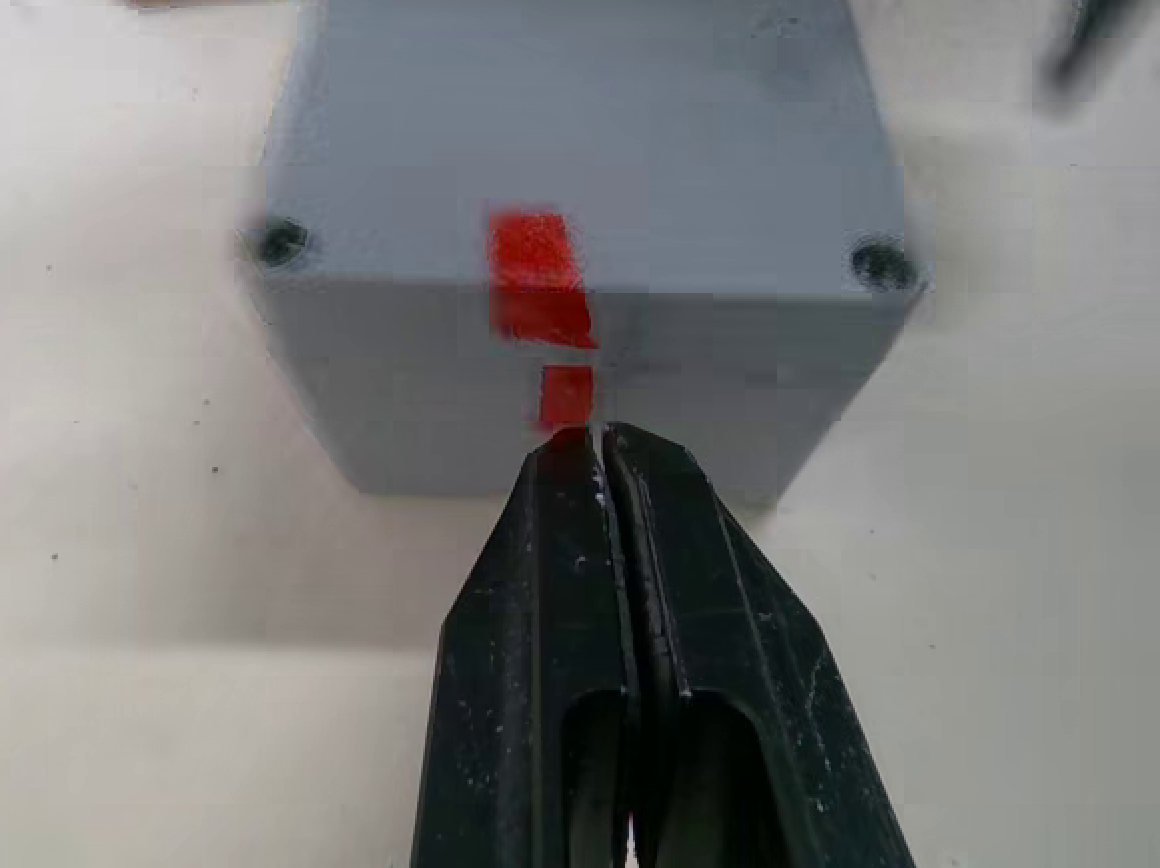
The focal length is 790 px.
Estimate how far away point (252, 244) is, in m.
0.081
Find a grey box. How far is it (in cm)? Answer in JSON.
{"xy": [669, 94], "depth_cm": 9.4}
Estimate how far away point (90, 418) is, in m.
0.135
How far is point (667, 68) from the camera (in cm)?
9.6
